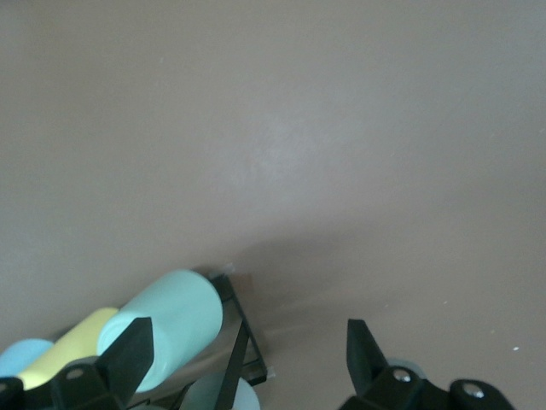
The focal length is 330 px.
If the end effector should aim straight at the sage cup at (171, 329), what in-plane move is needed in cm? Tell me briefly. 6.5cm left and 3.9cm down.
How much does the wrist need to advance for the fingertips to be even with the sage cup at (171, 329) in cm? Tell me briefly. Something like 7.4cm.
